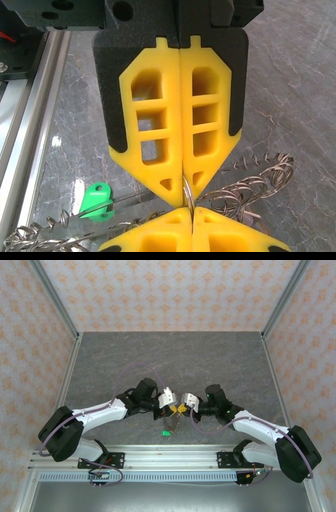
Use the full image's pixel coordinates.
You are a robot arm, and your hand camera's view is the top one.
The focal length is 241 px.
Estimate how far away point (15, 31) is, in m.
0.32
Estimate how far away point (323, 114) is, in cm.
28.3
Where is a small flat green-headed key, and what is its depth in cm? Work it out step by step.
Position in the image: (95, 202)
Opposite edges: (96, 182), (96, 220)
Size in the image = 220 - 182 = 38 px
True size ≈ 3.3 cm
Distance from the camera = focal length × true size / size in the image = 241 × 3.3 / 38 = 20.9 cm
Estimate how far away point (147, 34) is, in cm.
7.4
